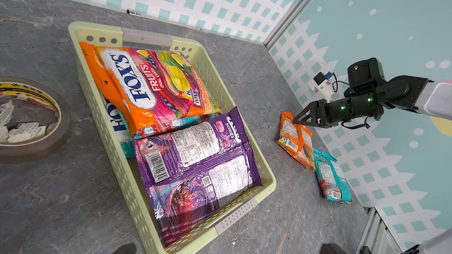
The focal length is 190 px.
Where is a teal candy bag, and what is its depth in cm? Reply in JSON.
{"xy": [329, 173], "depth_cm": 56.2}
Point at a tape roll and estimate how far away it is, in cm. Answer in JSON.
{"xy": [39, 148], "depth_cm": 21.6}
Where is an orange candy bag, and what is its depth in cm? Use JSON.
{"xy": [295, 135], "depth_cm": 54.6}
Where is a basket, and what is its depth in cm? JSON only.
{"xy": [100, 35], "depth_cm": 25.7}
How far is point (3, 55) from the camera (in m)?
0.252
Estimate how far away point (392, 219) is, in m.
0.650
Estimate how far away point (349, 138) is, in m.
0.698
